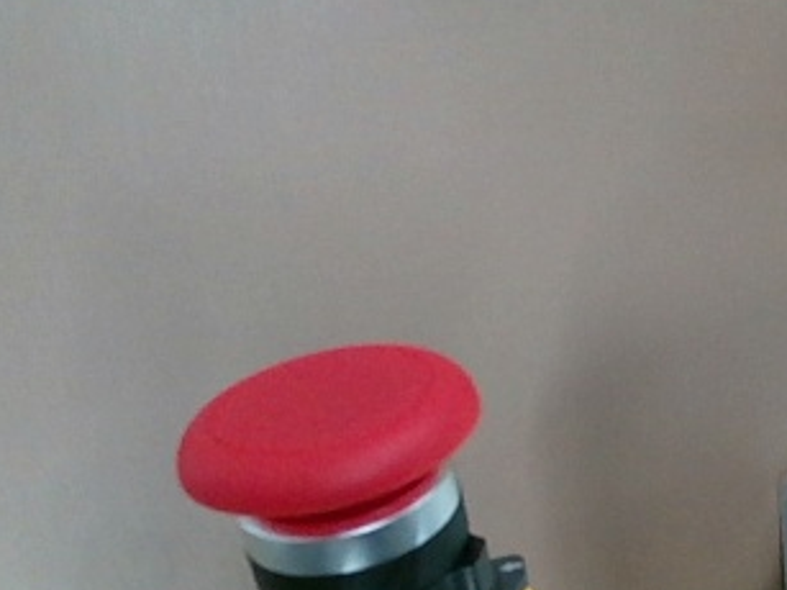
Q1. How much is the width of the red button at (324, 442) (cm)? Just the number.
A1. 4.2

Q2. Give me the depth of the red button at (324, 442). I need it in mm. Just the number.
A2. 132

